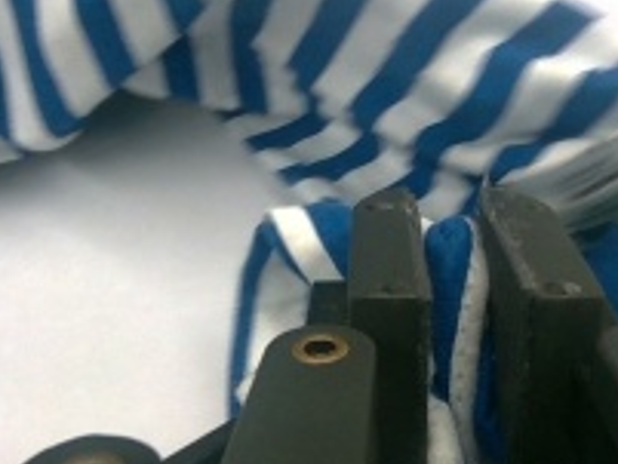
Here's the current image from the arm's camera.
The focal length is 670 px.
> The surface at 78,376 is how far from the camera?
A) 157 mm
B) 84 mm
A
> How long would a straight line from the surface at 109,379 to the surface at 149,388 be?
10 mm
> What distance separates the surface at 149,388 from the camera?
A) 106 mm
B) 221 mm
C) 153 mm
C
> If you measured from the camera, would the surface at 487,262 or the surface at 367,440 be closer?
A) the surface at 367,440
B) the surface at 487,262
A
> What's the range from the camera to the surface at 109,379?
A) 60 mm
B) 97 mm
C) 156 mm
C
> What distance is the surface at 533,444 from the camera at?
A) 30 mm
B) 49 mm
C) 79 mm
D) 127 mm
C
> Estimate how far the surface at 78,376 lies from the surface at 367,440 in the physical scene.
A) 160 mm
B) 114 mm
B
